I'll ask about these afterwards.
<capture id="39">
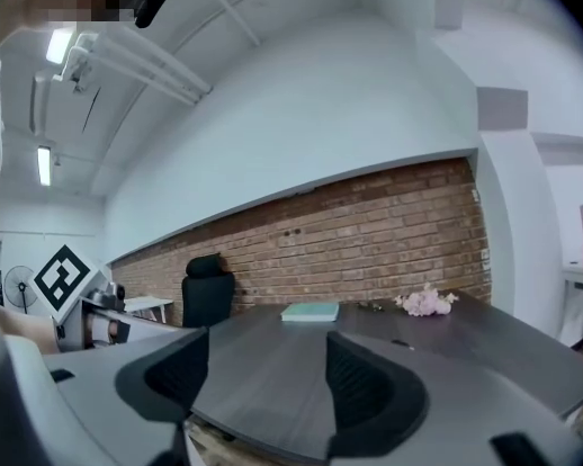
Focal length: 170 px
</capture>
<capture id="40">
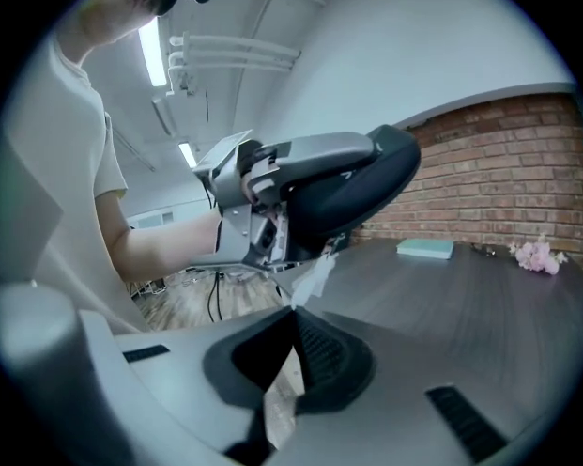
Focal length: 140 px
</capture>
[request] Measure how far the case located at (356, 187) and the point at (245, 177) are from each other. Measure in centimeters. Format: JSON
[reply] {"result_cm": 10.3}
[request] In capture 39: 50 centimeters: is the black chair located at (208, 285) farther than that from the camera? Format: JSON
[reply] {"result": true}
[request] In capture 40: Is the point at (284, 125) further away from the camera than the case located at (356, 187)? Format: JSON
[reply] {"result": true}
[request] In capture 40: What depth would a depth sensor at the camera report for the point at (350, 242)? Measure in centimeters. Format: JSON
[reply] {"result_cm": 118.8}
